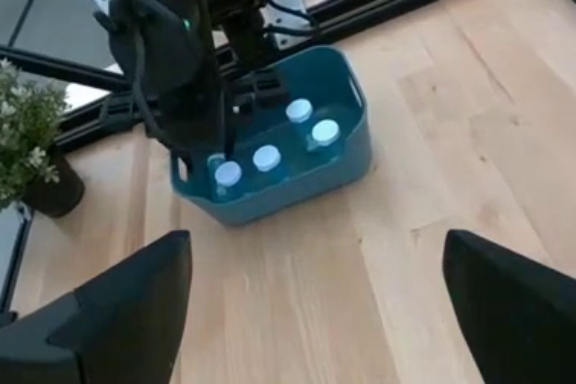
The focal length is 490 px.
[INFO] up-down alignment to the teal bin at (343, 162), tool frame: 0.106 m down
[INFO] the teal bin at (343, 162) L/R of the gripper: Right
